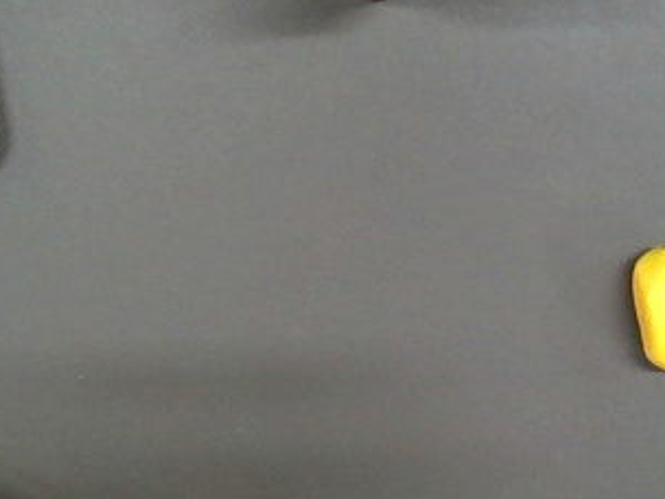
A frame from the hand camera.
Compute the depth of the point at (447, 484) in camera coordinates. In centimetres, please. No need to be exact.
59 cm
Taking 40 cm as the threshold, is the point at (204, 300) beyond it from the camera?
Yep
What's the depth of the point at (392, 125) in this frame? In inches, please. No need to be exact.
22 in
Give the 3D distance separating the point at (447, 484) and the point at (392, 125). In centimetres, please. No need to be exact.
25 cm
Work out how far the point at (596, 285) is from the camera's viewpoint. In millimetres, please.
550 mm
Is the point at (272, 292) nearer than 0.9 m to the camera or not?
Yep
